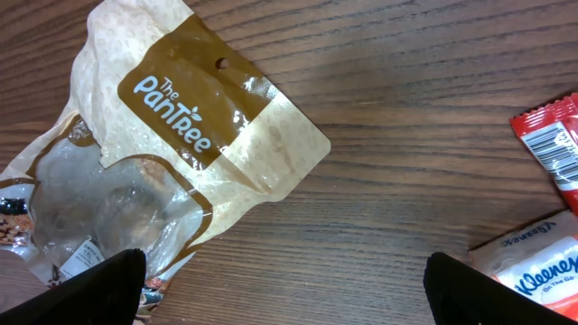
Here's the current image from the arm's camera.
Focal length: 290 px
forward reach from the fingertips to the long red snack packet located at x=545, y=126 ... 2.4 in
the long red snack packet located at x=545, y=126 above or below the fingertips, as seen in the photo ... Above
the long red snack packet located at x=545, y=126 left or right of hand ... Right
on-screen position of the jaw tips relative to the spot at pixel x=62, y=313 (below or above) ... Above
